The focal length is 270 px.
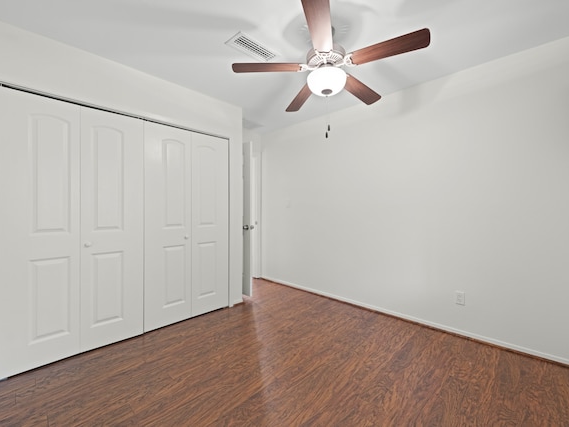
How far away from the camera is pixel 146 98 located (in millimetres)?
2528

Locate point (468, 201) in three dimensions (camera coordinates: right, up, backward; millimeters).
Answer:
(1657, 106, -2306)

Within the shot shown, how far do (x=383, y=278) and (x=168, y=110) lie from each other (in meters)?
2.83

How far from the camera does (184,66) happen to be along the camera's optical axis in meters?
2.39

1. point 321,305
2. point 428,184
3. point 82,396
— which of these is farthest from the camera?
point 321,305

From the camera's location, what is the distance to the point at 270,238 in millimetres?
4303

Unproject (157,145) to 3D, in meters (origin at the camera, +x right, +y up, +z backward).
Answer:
(-1.20, 0.65, -2.61)

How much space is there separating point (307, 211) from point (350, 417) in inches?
100

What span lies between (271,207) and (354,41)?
2727mm

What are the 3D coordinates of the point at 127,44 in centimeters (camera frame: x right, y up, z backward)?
(-119, 129, -210)

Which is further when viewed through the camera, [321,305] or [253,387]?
[321,305]

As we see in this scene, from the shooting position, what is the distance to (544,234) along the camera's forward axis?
195cm

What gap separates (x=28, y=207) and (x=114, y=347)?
1267 mm

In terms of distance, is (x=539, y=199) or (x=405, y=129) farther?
(x=405, y=129)

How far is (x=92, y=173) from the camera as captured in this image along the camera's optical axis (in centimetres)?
225

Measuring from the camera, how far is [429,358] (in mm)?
2020

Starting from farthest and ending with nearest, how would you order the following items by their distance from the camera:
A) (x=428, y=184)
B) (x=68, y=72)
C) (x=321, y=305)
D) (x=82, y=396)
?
1. (x=321, y=305)
2. (x=428, y=184)
3. (x=68, y=72)
4. (x=82, y=396)

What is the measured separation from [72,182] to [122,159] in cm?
41

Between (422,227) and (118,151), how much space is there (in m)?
2.90

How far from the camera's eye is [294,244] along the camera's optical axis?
392 centimetres

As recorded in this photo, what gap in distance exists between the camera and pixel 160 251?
265 cm

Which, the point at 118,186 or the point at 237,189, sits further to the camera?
the point at 237,189

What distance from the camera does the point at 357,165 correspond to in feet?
10.3
